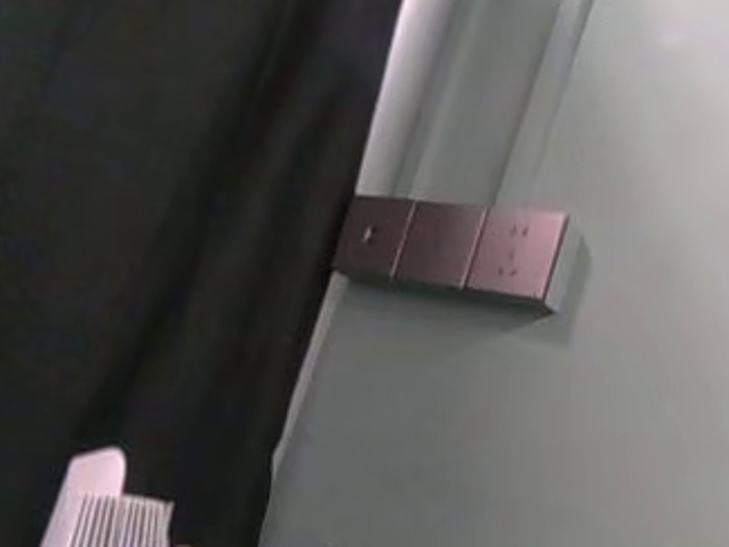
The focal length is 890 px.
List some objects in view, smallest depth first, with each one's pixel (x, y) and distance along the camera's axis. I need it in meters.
- dark metal block: [523, 256]; 0.849 m
- dark metal block: [438, 249]; 0.898 m
- dark metal block: [375, 229]; 0.945 m

